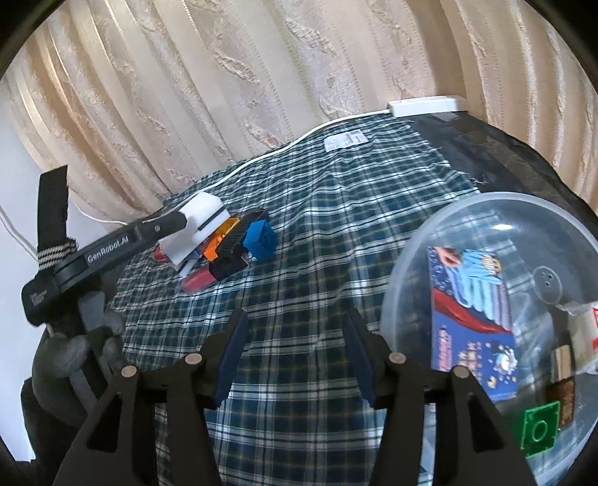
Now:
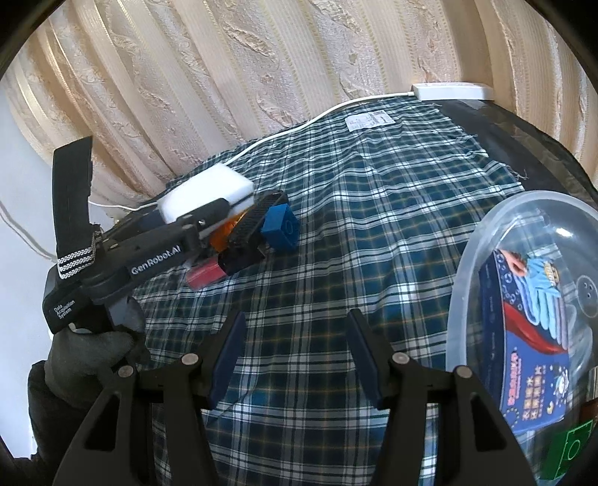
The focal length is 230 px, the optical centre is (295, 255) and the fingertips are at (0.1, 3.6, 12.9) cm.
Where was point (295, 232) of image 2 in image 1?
[272, 243]
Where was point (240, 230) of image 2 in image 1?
[227, 242]
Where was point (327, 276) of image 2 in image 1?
[297, 277]
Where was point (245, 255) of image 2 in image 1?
[231, 264]
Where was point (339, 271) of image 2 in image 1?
[306, 274]
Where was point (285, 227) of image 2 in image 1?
[263, 240]
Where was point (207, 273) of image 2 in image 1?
[200, 279]
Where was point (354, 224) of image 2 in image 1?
[320, 235]
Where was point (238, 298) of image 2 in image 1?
[226, 299]
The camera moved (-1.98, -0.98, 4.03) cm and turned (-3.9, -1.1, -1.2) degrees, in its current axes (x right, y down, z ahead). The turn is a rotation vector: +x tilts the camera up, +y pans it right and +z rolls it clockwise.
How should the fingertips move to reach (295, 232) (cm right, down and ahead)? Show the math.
Match in image 1: (272, 243)
Lens distortion: small
With the camera's turn undone = (272, 243) rotated by (3.9, 1.1, 1.2) degrees = (277, 227)
Shift in x = 277 - 295 = -18 px
Pixels from centre = 277 - 295 = -18 px
Depth = (focal length * move right - pixels from centre * move ahead) / shift = (230 * (-1.98) - (-18) * 4.03) / (-18) = (-455.4 - (-72.54)) / (-18) = -382.86 / (-18) = 21.3 cm
Right of the camera = (x - centre x) * depth / focal length = (295 - 295) * 21.3 / 230 = 0.0 cm
Down from the camera = (y - centre y) * depth / focal length = (232 - 255) * 21.3 / 230 = -2.1 cm
Offset = (right, down, depth) - fingertips = (0.0, -2.1, 21.3) - (0.1, 3.6, 12.9) = (-0.1, -5.7, 8.4) cm
Between the fingers? no
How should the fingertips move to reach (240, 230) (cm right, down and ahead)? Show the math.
Match in image 1: (227, 242)
Lens distortion: small
With the camera's turn undone = (227, 242) rotated by (3.9, 1.1, 1.2) degrees = (232, 225)
Shift in x = 232 - 240 = -8 px, too small to triangulate
Depth: about 20.6 cm
Right of the camera = (x - centre x) * depth / focal length = (240 - 295) * 20.6 / 230 = -4.9 cm
Down from the camera = (y - centre y) * depth / focal length = (230 - 255) * 20.6 / 230 = -2.2 cm
Offset = (right, down, depth) - fingertips = (-4.9, -2.2, 20.6) - (0.1, 3.6, 12.9) = (-5.0, -5.8, 7.7) cm
Between the fingers? no
